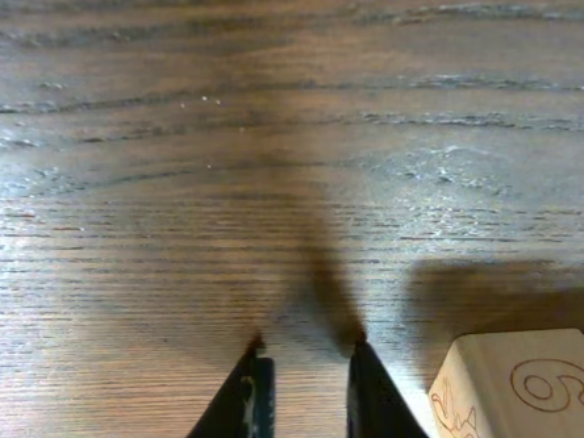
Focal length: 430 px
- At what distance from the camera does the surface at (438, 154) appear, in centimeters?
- 6.3 centimeters
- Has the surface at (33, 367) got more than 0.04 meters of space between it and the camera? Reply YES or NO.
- YES
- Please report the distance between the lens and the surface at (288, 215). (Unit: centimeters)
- 6.9 centimeters
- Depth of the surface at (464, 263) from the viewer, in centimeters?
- 7.9 centimeters
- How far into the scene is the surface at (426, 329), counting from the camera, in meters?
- 0.092 meters
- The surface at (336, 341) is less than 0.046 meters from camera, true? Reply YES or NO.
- NO
